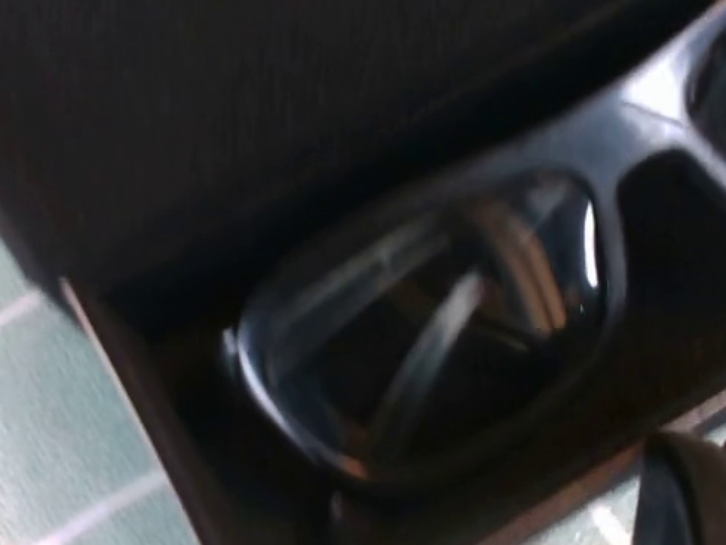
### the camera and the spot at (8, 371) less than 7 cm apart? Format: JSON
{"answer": false}

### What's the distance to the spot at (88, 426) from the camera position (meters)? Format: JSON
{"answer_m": 0.154}

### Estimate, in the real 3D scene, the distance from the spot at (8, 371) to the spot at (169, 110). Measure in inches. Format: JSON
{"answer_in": 2.4}

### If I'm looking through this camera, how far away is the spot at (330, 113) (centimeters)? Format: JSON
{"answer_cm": 12.7}

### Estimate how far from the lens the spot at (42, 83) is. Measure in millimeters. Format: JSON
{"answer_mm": 128}

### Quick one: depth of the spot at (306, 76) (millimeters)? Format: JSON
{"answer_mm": 129}

